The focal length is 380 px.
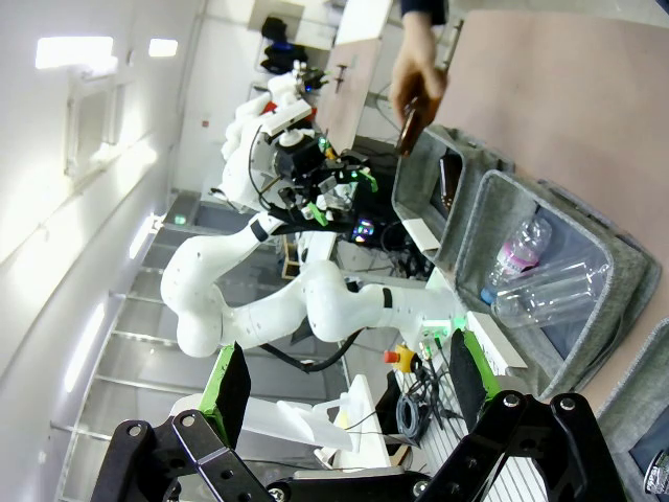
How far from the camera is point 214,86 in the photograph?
4.841m

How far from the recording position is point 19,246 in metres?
1.730

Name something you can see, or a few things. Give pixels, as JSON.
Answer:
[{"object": "brown bottle", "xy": [410, 126]}]

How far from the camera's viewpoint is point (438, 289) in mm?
1014

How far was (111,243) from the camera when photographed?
333.6 cm

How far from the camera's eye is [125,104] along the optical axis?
10.006 feet

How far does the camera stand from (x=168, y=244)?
471.9 cm

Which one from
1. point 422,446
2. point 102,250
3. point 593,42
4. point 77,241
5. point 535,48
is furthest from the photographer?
point 102,250

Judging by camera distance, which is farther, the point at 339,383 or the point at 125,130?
the point at 339,383

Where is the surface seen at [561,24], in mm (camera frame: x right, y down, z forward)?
(378, -398, 477)

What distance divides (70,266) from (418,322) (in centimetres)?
276.7

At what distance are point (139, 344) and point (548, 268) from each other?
3.813 m

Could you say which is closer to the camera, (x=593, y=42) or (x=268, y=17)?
(x=593, y=42)

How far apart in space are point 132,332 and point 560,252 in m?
3.933

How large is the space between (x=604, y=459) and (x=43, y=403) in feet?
10.226

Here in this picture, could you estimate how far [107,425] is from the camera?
2610 mm

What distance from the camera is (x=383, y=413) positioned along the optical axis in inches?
47.26

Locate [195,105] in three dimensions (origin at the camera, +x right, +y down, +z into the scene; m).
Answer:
(-2.081, -2.227, 4.935)
